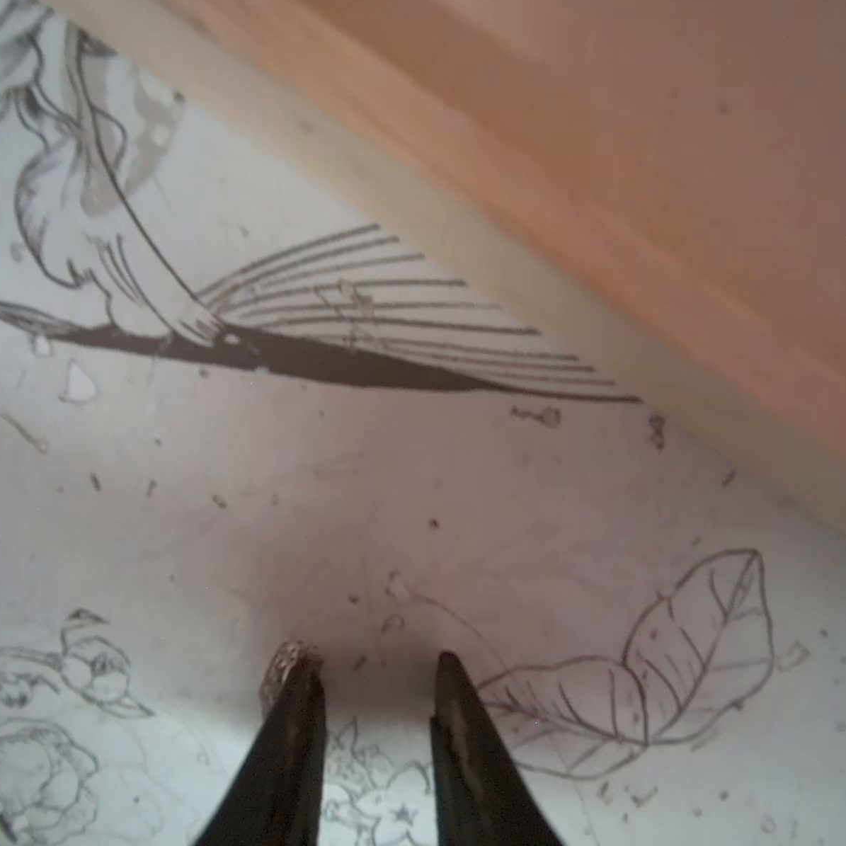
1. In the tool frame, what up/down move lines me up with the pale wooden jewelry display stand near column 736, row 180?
Up 8.4 centimeters
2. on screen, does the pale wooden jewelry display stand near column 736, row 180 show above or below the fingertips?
Above
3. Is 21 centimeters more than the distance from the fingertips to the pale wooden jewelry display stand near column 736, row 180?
Yes
